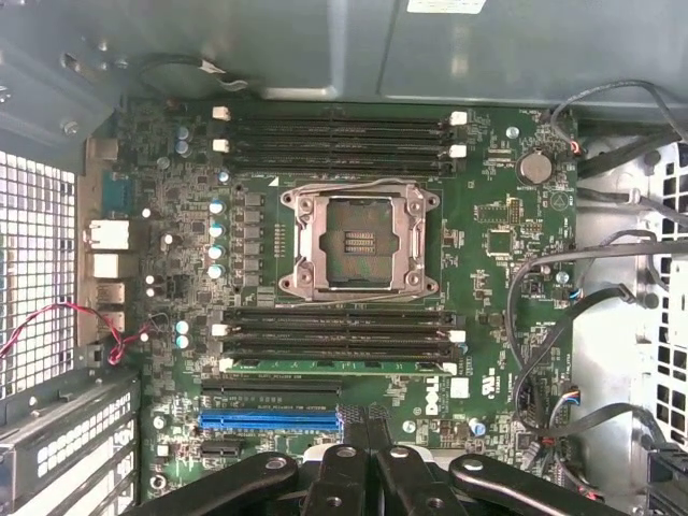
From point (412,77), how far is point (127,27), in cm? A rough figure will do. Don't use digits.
fifteen centimetres
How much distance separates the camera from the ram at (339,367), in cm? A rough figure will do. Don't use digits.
twenty-six centimetres
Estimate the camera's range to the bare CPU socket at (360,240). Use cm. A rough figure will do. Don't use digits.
twenty-seven centimetres
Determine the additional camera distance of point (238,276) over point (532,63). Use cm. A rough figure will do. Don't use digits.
six centimetres
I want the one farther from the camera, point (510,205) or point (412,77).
point (510,205)
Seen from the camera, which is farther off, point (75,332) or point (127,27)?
point (75,332)
